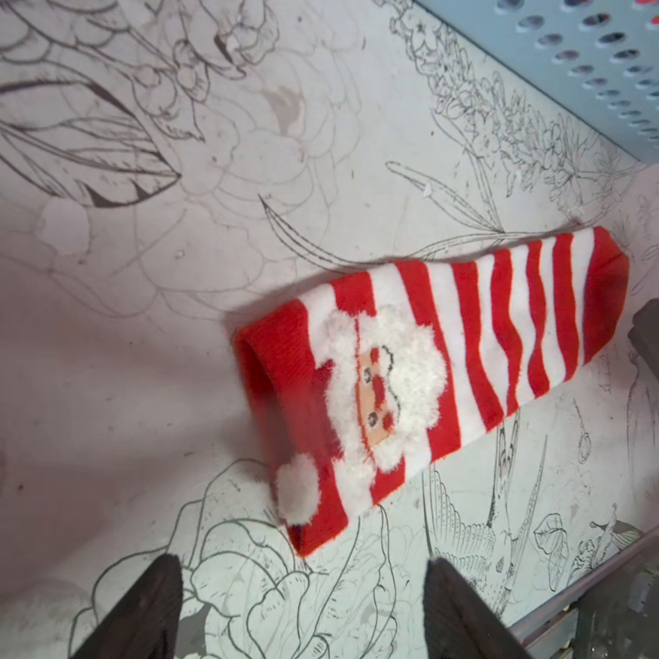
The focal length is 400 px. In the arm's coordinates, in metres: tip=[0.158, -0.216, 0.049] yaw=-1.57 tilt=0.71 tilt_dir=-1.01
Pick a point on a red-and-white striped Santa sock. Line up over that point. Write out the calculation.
Red-and-white striped Santa sock: at (434, 372)
Going straight down, the gripper lands at: (230, 509)
Error right in the picture: about 0.088 m
Error up in the picture: about 0.034 m
Picture right, in the arm's axes = (cos(yaw), sin(yaw)) = (cos(-1.57), sin(-1.57)) = (0.001, -1.000)
Picture up, in the arm's axes = (-sin(yaw), cos(yaw)) = (1.000, 0.001)
Move = error right * picture right + error up * picture up = 0.088 * (0.001, -1.000) + 0.034 * (1.000, 0.001) = (0.034, -0.088) m
Goal = tip + move = (0.158, -0.216) + (0.034, -0.088) = (0.192, -0.304) m
Distance to move = sqrt(0.034^2 + (-0.088)^2) = 0.094 m
Already lined up (within 0.02 m)? 0.094 >= 0.02, so no
